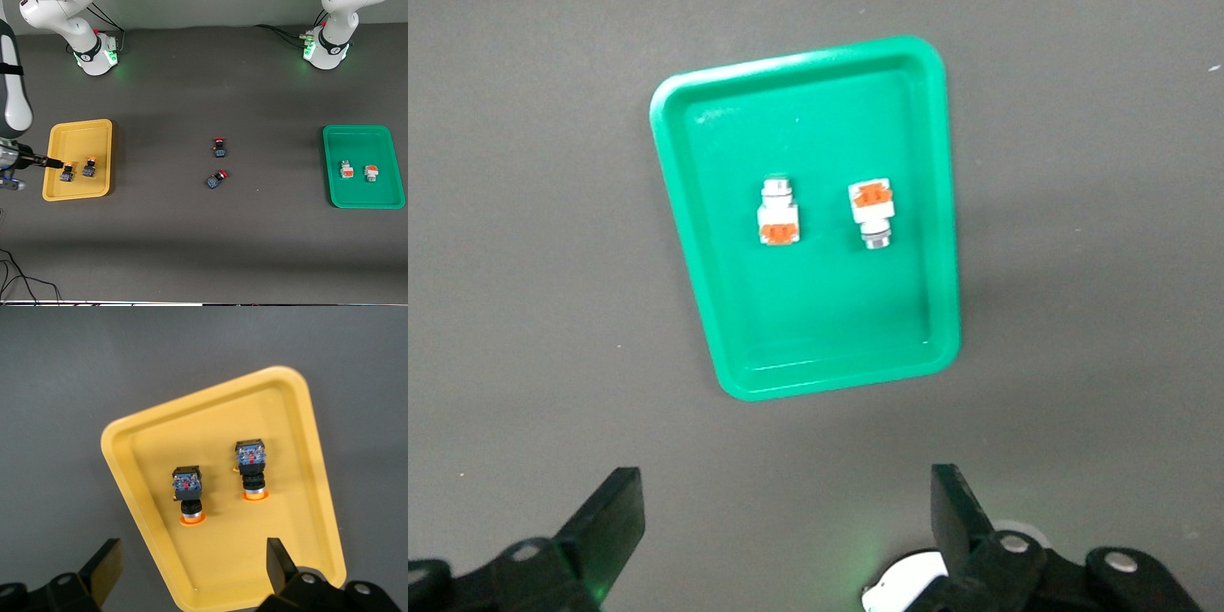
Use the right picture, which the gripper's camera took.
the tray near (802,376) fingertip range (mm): 381
